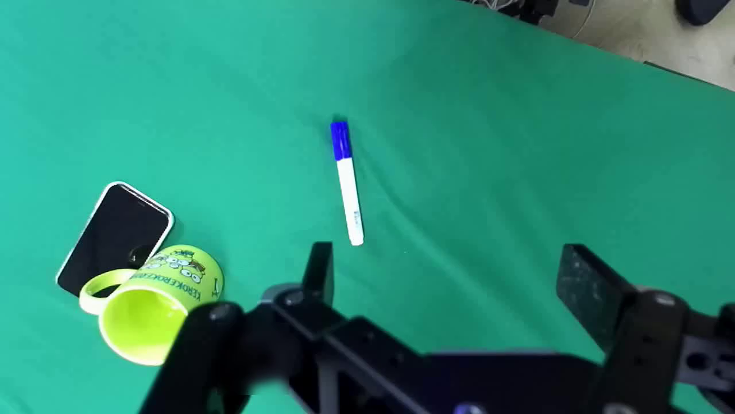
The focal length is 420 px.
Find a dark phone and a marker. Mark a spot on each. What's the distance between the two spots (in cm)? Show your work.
Dark phone: at (128, 226), depth ≈ 45.5 cm
Marker: at (340, 134), depth ≈ 42.1 cm
Offset across the image ≈ 24.9 cm
Depth offset = 45.5 − 42.1 = 3.4 cm
Distance = √(offset across the image² + depth offset²) = √(24.9² + 3.4²) = 25.1 cm
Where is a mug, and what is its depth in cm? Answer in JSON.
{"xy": [177, 283], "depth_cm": 39.9}
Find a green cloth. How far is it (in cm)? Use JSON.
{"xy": [537, 144], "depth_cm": 43.9}
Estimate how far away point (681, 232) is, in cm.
47.2
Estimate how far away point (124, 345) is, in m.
0.406
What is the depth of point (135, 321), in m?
0.429
